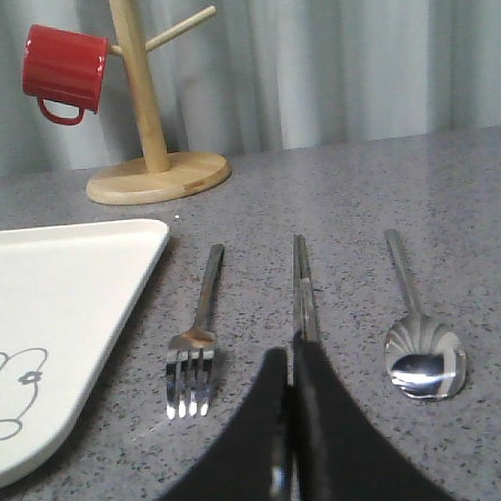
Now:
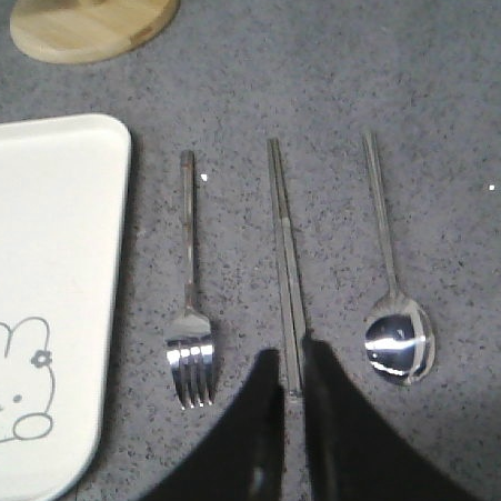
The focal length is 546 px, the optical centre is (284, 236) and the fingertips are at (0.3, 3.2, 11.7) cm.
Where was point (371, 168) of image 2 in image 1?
[393, 248]
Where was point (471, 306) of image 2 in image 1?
out of view
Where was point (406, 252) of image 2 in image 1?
[430, 302]
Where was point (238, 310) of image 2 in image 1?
[248, 344]
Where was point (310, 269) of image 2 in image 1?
[328, 315]
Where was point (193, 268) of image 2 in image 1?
[207, 310]
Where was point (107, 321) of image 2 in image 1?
[105, 346]
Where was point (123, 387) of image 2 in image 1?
[109, 402]
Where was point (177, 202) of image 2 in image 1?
[201, 275]
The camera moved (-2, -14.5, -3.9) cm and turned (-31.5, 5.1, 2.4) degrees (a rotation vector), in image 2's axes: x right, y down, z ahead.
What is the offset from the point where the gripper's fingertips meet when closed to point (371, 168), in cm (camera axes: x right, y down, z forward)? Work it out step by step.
In image 1: (393, 248)
Lens distortion: small
Without the rotation = (393, 248) rotated by (31.5, -5.1, -2.4) degrees = (348, -85)
Disparity in y = -85 - 168 = -253 px
Pixels from centre = -85 - 236 = -321 px
Depth = (focal length * move down - pixels from centre * move ahead) / disparity = (546 * (-14.5) - (-321) * (-3.9)) / (-253) = (-7917 - 1251.9) / (-253) = -9168.9 / (-253) = 36.2 cm
Right of the camera = (x - centre x) * depth / focal length = (371 - 284) * 36.2 / 546 = 5.8 cm
Down from the camera = (y - centre y) * depth / focal length = (168 - 236) * 36.2 / 546 = -4.5 cm
Offset = (right, down, depth) - fingertips = (5.8, -4.5, 36.2) - (0.3, 3.2, 11.7) = (5.5, -7.7, 24.5) cm
Between the fingers? no
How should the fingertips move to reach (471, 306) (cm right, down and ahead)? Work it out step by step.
In image 1: out of view, so can't triangulate
Depth: about 30.7 cm
Right of the camera = (x - centre x) * depth / focal length = (471 - 284) * 30.7 / 546 = 10.5 cm
Down from the camera = (y - centre y) * depth / focal length = (306 - 236) * 30.7 / 546 = 3.9 cm
Offset = (right, down, depth) - fingertips = (10.5, 3.9, 30.7) - (0.3, 3.2, 11.7) = (10.2, 0.7, 19.0) cm
Between the fingers? no
